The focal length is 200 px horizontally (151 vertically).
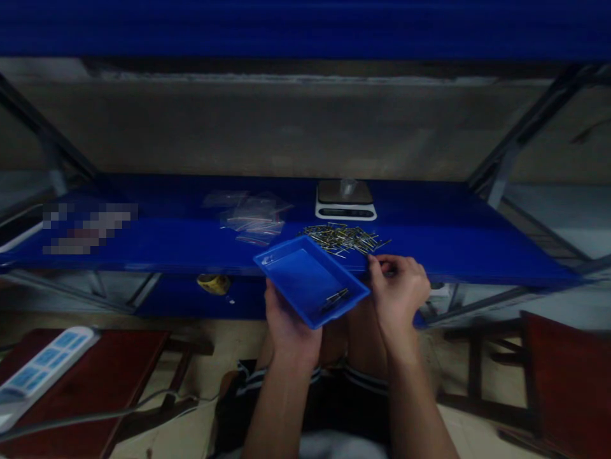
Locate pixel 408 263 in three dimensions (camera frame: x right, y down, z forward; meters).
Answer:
(0.156, 0.069, 0.309)

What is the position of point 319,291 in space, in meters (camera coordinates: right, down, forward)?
(0.021, 0.126, 0.309)

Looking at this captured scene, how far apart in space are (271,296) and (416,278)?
0.200 metres

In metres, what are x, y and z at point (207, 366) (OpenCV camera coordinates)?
(-0.369, 0.681, 0.751)

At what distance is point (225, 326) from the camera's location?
3.155ft

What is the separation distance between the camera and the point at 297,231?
1.367 feet

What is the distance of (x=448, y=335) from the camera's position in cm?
86.0

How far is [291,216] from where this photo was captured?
449 mm

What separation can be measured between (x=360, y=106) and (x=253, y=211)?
1.732 ft

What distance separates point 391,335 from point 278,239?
26.3 cm

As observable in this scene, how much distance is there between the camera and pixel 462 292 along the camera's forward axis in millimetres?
617

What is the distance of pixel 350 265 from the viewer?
35.2 cm

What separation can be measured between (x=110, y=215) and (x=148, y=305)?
2.698ft

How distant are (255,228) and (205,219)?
35.9 cm

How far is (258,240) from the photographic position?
0.390 metres

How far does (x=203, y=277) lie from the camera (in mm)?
758

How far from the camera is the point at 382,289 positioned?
0.296 m

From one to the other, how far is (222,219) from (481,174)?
70.3 cm
